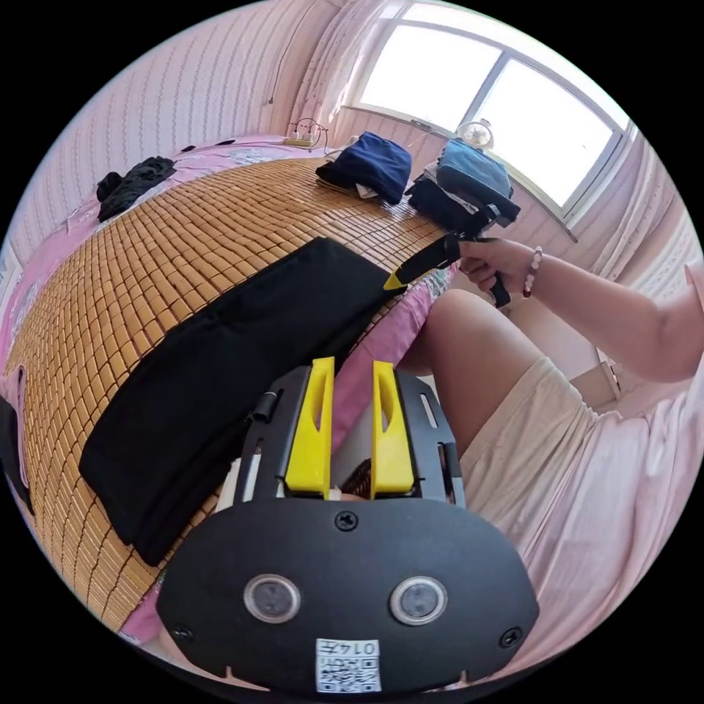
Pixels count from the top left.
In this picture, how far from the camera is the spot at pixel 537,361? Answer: 7.7 inches, roughly.
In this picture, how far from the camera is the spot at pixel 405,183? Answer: 19.1 inches, roughly.
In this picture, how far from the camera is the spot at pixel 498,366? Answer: 8.8 inches, roughly.
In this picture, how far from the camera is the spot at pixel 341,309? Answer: 11.2 inches, roughly.
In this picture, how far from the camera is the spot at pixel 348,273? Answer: 12.7 inches, roughly.
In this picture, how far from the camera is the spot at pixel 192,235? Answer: 11.4 inches, roughly.
